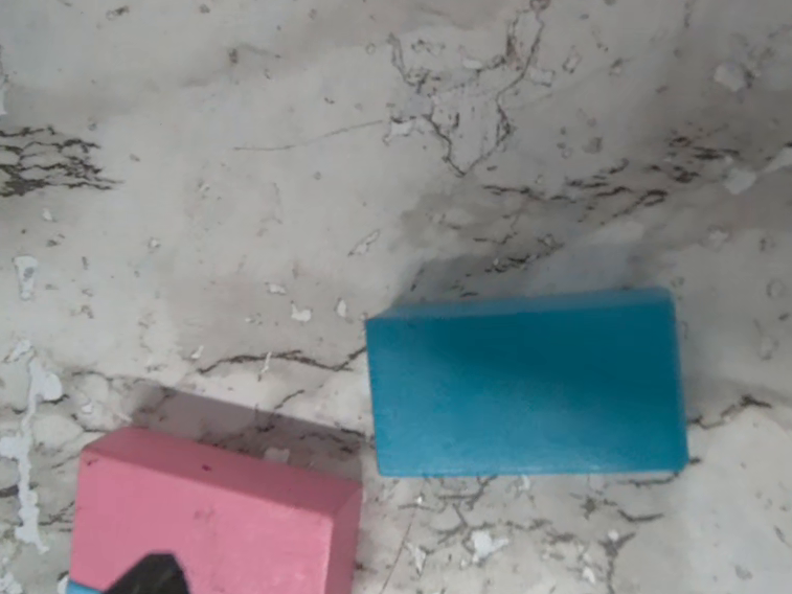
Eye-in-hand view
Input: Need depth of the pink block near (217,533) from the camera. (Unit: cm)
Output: About 14.6 cm
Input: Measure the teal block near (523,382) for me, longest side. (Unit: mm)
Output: About 58 mm
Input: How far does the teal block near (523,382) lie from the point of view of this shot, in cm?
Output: About 13.2 cm
